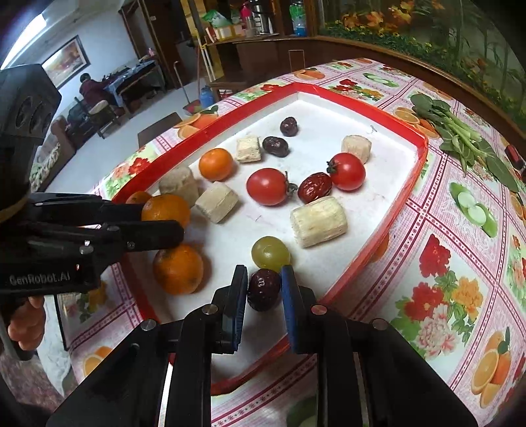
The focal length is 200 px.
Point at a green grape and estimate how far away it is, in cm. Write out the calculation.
Position in the image: (271, 254)
Edges: (257, 266), (283, 243)
Size in pixels = sqrt((283 - 257)^2 + (266 - 243)^2) = 35 px
Actual size: about 2.2 cm
Depth = focal length * actual size / size in pixels = 200 * 2.2 / 35 = 12.6 cm
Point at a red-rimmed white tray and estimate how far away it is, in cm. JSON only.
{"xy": [327, 116], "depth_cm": 23.0}
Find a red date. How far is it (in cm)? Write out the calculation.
Position in the image: (316, 186)
Edges: (297, 194), (331, 179)
Size in pixels = sqrt((331 - 297)^2 + (194 - 179)^2) = 37 px
Actual size: about 2.9 cm
Depth = focal length * actual size / size in pixels = 200 * 2.9 / 37 = 15.7 cm
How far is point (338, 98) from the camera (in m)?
0.214
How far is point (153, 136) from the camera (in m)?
0.849
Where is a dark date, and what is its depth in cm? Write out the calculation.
Position in the image: (274, 146)
Edges: (262, 141), (289, 150)
Size in pixels = sqrt((289 - 262)^2 + (150 - 141)^2) = 28 px
Actual size: about 2.8 cm
Depth = focal length * actual size / size in pixels = 200 * 2.8 / 28 = 20.0 cm
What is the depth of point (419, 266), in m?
0.118
